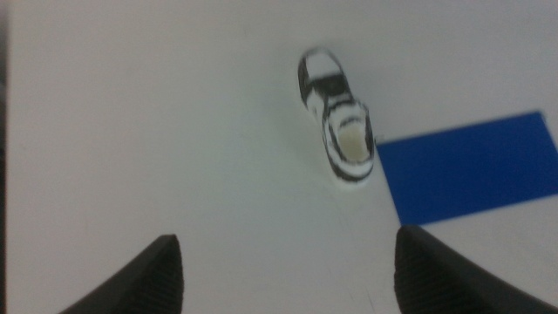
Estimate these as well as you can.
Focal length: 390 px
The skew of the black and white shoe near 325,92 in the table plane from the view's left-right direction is 74 degrees.
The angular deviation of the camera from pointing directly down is 19 degrees.
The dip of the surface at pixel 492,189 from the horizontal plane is 1 degree.
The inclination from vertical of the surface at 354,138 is 62 degrees.
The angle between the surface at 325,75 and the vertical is 66 degrees.
